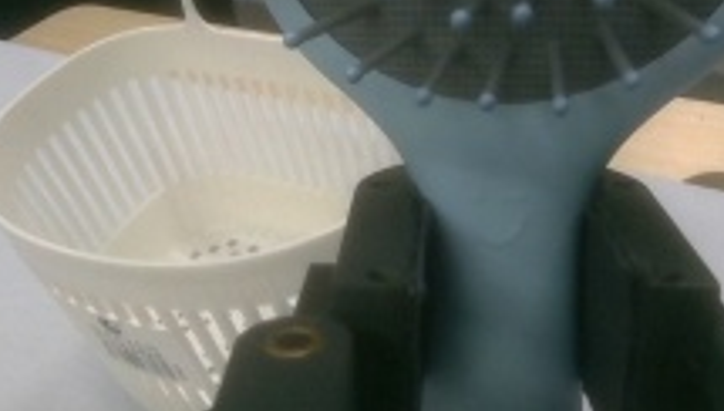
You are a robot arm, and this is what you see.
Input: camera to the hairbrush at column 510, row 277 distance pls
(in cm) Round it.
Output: 9
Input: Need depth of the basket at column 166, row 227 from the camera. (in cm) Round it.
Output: 33
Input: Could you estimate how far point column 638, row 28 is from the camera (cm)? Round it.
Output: 8
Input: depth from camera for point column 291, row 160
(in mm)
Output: 308
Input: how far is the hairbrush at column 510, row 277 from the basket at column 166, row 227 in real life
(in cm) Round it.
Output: 26
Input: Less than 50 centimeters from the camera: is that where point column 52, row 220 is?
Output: yes
